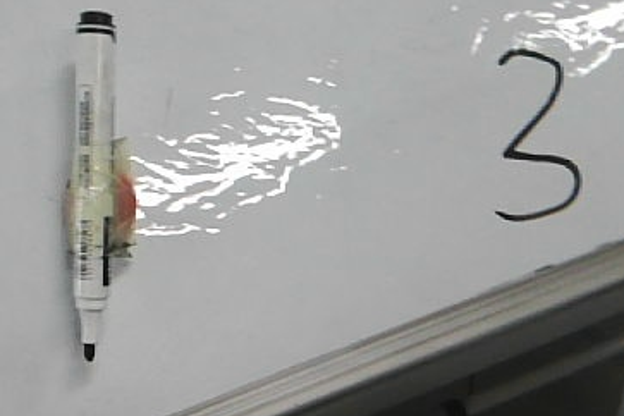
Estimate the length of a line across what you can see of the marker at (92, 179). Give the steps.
True size ≈ 13.5 cm
Edges: (86, 358), (98, 13)
Apparent size = √((98 − 86)² + (358 − 13)²) = 345 px
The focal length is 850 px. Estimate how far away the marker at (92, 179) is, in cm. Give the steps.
Depth = focal length × true size ÷ apparent size = 850 × 13.5 ÷ 345 = 33.3 cm
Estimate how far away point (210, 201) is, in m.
0.364
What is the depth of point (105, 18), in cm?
32.9
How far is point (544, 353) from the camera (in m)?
0.495
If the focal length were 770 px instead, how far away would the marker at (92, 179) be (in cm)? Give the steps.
Depth = focal length × true size ÷ apparent size = 770 × 13.5 ÷ 345 = 30.1 cm
